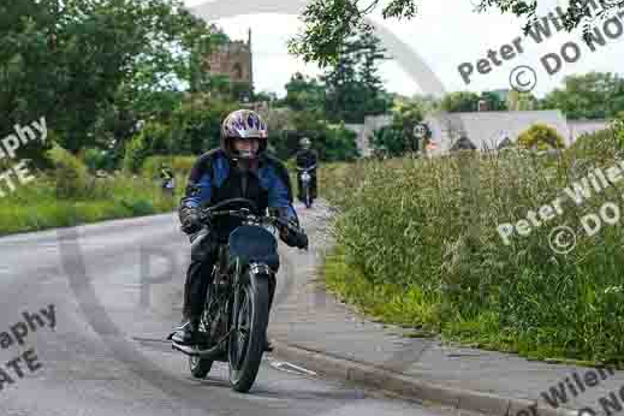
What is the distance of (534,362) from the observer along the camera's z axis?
1169cm

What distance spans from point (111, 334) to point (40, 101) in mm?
48994

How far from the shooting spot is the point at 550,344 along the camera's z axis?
40.0ft

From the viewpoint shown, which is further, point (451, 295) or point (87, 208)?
point (87, 208)

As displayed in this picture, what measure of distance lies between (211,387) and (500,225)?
3961mm

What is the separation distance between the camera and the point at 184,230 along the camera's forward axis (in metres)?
11.0

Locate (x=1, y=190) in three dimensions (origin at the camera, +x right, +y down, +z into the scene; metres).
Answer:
(-9.04, -0.51, 39.92)

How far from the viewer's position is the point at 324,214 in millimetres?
20877

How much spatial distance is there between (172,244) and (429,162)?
1311 cm

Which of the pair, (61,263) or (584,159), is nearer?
(584,159)

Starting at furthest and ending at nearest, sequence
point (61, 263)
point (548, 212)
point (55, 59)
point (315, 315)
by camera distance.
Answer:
point (55, 59) > point (61, 263) > point (315, 315) > point (548, 212)

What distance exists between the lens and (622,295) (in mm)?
11522

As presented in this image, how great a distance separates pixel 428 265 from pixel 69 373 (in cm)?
496

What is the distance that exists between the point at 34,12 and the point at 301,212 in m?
32.3

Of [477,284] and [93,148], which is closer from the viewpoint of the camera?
[477,284]

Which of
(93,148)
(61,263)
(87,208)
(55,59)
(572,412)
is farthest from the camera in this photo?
(93,148)

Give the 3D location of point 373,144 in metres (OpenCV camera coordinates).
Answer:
(0.87, -0.90, 19.63)

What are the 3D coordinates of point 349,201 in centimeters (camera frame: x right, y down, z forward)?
(51, -9, 1873)

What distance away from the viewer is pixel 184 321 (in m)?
11.5

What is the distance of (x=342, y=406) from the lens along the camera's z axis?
10.1 metres

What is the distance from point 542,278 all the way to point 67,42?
54.7 meters

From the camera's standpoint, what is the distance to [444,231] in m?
15.1

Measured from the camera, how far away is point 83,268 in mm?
23410
